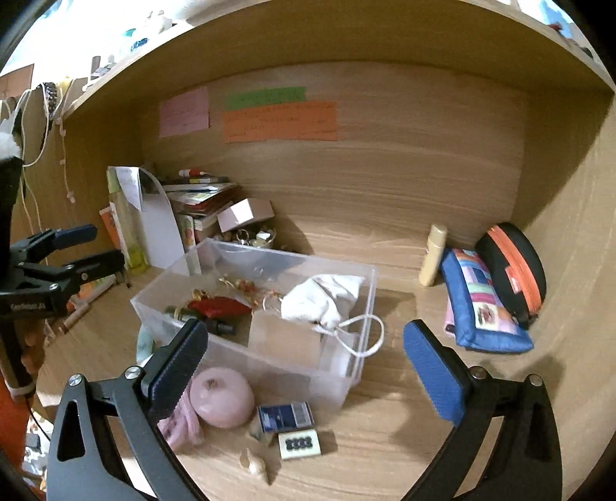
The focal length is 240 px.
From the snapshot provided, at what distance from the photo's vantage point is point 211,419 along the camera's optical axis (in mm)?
163

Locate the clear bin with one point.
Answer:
[348, 380]

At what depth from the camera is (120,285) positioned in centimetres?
36.6

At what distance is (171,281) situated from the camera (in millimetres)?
280

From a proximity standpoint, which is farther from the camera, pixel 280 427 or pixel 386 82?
pixel 386 82

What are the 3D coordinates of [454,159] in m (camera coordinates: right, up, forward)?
(0.227, 0.146, 0.287)

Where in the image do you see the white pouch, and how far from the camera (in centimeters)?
[321, 299], 24.1 centimeters

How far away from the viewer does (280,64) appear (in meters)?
0.28

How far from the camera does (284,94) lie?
0.32m

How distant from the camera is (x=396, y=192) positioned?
346 mm

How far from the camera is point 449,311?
28.2 centimetres

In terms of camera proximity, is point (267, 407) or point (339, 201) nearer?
point (267, 407)

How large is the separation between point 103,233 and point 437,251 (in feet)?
2.10

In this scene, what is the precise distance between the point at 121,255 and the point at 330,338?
0.617 feet

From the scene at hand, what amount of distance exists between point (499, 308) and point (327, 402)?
23.0cm

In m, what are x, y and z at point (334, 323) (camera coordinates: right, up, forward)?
(0.030, -0.067, 0.229)

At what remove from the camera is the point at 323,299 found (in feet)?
0.79

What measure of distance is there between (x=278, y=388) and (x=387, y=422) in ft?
0.38
